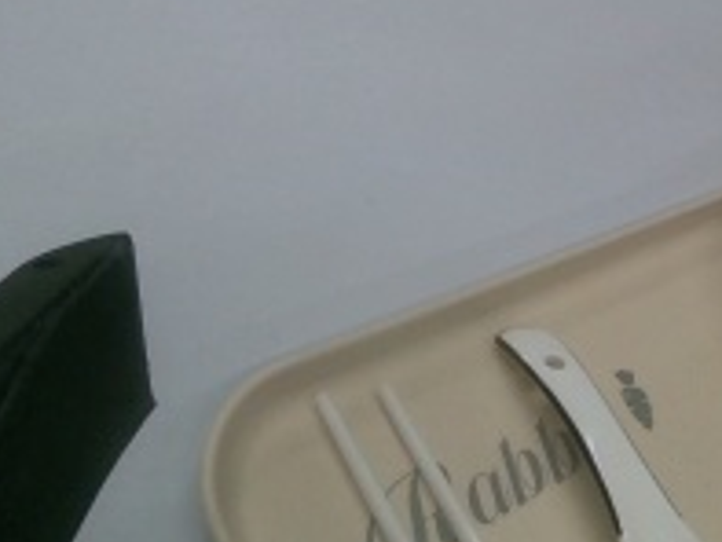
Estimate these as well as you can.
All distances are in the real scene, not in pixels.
Q1. How far would I have to move to get from pixel (635, 86) to pixel (335, 23) in a straight line?
A1. 14.6 centimetres

Q2. How far would I have to move to get from pixel (306, 162) to pixel (100, 258) in a straight line?
A2. 19.6 centimetres

Q3. How far would I have to move to get from pixel (130, 477) to pixel (533, 320) in a straight line?
A3. 12.3 centimetres

Q4. Okay, pixel (635, 86) versus pixel (130, 477): which one's closer to the camera?
A4. Pixel (130, 477)

